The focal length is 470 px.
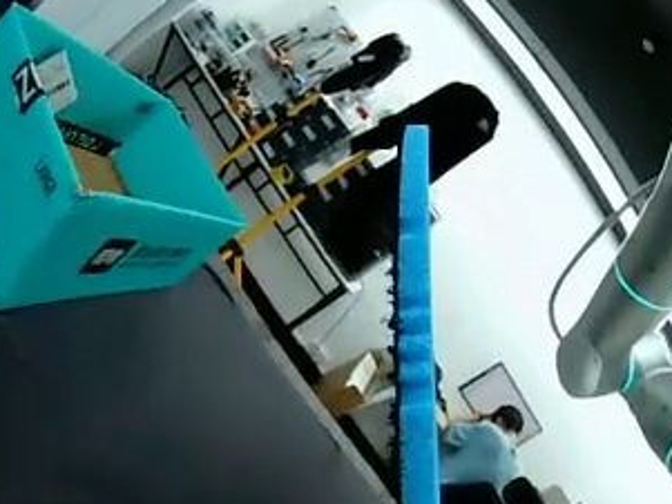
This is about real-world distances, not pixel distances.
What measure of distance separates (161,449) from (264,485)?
0.189 meters

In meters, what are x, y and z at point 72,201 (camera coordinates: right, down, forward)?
(-0.213, -0.051, 0.339)

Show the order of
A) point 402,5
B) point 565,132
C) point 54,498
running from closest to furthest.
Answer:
1. point 54,498
2. point 565,132
3. point 402,5

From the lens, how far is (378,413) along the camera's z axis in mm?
3120

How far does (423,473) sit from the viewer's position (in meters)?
0.058

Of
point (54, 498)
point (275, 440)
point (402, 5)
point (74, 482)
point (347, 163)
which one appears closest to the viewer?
point (54, 498)

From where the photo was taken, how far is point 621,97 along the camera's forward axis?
2651 millimetres

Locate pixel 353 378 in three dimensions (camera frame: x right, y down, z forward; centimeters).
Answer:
(9.7, 72.9, 267.2)

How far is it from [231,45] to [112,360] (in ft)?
10.744

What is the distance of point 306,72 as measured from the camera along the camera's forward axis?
3407 millimetres

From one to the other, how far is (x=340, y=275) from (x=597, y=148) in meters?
1.836

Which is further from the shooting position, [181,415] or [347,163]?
[347,163]

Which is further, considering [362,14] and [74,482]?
[362,14]

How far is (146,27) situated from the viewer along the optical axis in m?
2.942

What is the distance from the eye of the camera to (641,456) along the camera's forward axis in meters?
2.845

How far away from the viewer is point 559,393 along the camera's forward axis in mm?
2975

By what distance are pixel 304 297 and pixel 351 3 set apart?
233.6cm

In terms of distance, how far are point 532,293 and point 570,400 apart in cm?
84.6

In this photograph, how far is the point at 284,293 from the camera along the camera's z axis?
11.076 feet

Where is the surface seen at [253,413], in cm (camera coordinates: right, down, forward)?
(-13.5, 24.4, 69.8)

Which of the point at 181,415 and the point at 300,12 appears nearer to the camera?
the point at 181,415

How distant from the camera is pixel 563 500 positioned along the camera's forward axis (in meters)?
2.883

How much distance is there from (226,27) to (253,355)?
125.95 inches
